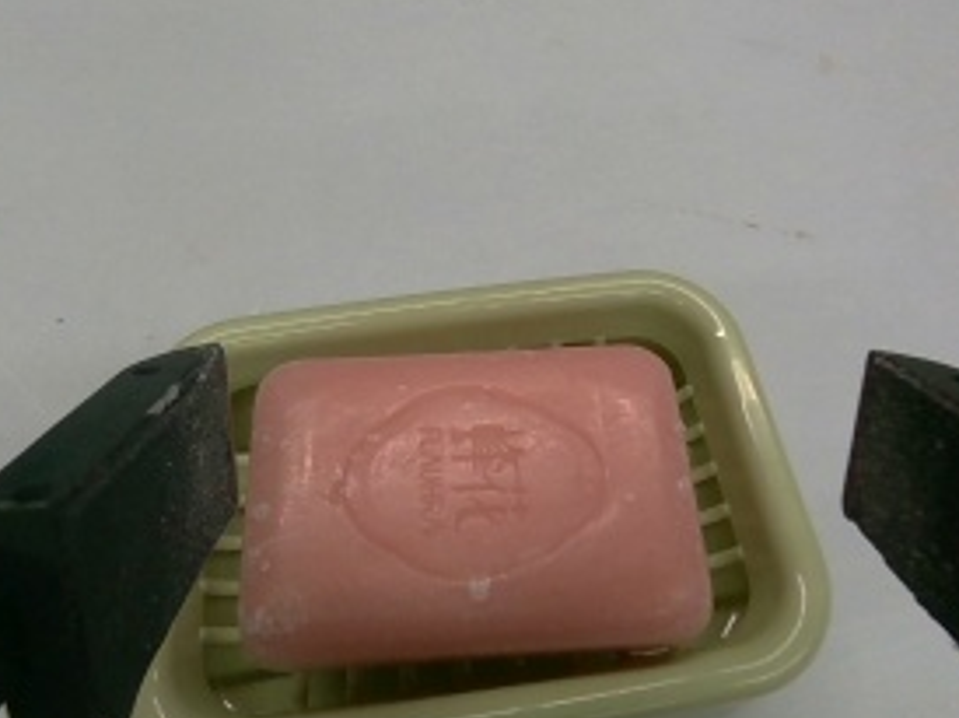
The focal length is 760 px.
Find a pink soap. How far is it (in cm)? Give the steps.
Location: (474, 513)
Opposite edges: (248, 516), (692, 497)
Span in the image = sqrt((692 - 248)**2 + (516 - 497)**2) = 444 px
Physical span ~ 7.3 cm
Depth = focal length * physical span / span in the image = 760 * 7.3 / 444 = 12.5 cm
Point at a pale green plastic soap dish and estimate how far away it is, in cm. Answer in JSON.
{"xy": [222, 709], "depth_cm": 12.5}
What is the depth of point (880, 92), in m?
0.233
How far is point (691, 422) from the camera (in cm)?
16.0
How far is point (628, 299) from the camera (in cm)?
16.0
